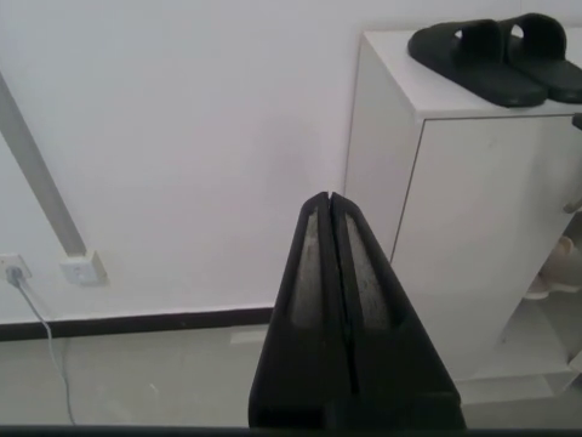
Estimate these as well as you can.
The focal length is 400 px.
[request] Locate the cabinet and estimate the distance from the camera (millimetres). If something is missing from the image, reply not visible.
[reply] (480,243), 437 millimeters
